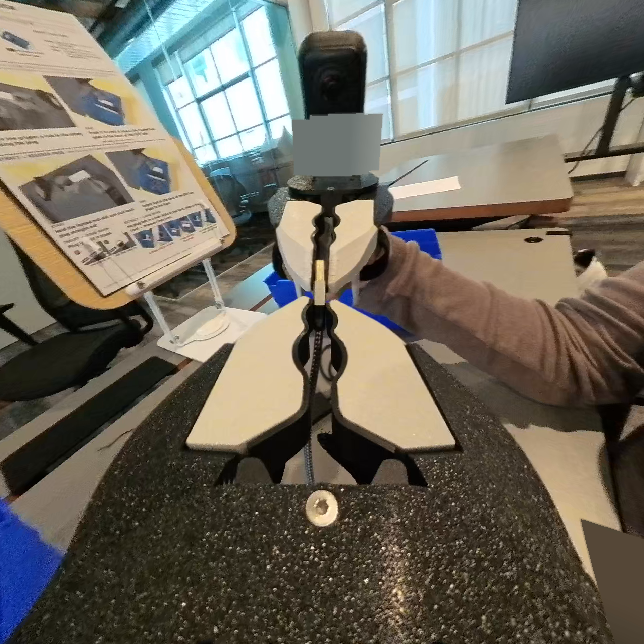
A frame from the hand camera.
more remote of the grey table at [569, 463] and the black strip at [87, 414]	black strip
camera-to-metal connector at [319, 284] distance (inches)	5.1
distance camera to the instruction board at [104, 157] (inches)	17.2
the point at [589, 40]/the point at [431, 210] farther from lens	point at [589, 40]
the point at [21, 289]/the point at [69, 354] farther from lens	point at [21, 289]
